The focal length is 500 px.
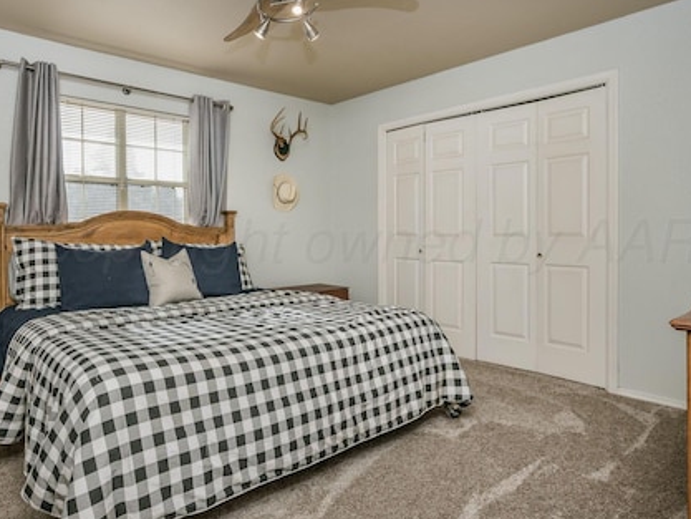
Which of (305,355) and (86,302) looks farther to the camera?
(86,302)

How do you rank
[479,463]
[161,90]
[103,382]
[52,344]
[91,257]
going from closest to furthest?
[103,382] → [52,344] → [479,463] → [91,257] → [161,90]

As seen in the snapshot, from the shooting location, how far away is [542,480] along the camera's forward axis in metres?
2.31

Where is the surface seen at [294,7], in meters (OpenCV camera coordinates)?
(-0.23, -1.10, 2.15)

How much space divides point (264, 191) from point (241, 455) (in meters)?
3.13

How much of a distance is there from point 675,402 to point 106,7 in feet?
13.6

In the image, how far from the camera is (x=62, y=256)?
291 cm

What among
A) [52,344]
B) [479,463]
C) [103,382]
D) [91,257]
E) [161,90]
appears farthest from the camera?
[161,90]

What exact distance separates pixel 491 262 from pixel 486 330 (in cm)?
56

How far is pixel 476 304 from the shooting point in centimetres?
434

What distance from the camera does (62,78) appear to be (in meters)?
3.30

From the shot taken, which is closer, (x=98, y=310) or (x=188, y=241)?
(x=98, y=310)

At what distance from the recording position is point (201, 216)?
4067mm

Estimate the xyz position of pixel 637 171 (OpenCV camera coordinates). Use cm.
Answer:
(181, -56, 346)

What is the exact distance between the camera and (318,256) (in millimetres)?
5201

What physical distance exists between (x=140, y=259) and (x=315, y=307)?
1.20 m

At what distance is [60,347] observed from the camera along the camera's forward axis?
6.17 ft

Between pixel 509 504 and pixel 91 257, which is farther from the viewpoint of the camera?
pixel 91 257

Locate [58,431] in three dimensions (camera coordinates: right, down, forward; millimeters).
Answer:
(-963, 579, 1579)

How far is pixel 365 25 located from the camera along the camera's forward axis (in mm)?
3288

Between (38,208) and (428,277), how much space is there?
318 cm

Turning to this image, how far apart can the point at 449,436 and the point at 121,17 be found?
3093 mm

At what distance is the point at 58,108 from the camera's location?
127 inches
